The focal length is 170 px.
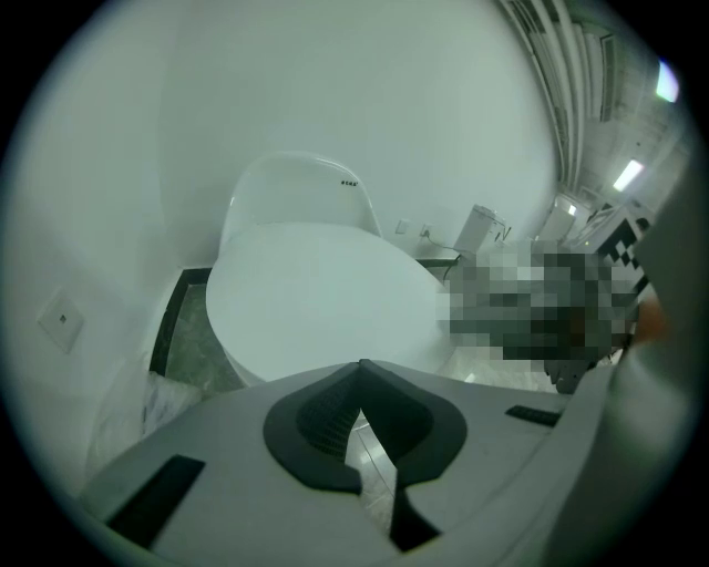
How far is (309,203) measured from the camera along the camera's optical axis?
40.6 centimetres

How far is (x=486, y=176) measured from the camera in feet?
3.148

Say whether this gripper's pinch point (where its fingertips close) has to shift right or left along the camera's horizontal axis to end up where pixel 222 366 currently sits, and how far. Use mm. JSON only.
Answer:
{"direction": "left", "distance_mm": 456}

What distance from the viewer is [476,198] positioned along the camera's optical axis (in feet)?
3.514

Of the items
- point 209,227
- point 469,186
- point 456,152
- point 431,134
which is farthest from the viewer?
point 469,186

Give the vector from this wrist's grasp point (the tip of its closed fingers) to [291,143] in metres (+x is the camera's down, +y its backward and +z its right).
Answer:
(-0.579, -0.394, -0.245)

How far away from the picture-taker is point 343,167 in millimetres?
414

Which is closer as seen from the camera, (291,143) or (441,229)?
(291,143)

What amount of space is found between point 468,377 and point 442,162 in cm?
116.1

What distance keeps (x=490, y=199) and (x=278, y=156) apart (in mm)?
1644

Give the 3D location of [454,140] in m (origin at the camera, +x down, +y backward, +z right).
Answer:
(-0.824, -0.707, 0.581)

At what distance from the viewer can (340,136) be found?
553mm

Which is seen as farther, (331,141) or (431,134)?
(431,134)

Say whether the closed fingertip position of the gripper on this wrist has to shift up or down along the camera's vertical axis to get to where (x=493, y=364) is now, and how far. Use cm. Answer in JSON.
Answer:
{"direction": "down", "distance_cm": 41.1}

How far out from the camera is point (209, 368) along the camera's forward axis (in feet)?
1.381

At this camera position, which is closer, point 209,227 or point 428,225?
point 209,227

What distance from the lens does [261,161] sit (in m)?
0.306

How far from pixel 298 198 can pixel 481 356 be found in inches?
43.74

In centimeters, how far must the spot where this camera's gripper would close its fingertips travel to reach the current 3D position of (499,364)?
110.1

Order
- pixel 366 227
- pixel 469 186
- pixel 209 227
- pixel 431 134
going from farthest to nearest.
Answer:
pixel 469 186
pixel 431 134
pixel 209 227
pixel 366 227

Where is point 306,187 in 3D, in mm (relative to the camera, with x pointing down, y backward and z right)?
(-242, -387, -124)

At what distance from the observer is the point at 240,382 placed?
0.427m

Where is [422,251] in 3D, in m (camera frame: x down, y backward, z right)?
(-0.227, -1.203, 0.516)

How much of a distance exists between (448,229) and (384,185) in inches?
27.58

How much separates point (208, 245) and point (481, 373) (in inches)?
56.52

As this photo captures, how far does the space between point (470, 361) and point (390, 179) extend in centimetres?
102.1

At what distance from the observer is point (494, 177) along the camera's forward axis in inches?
39.21
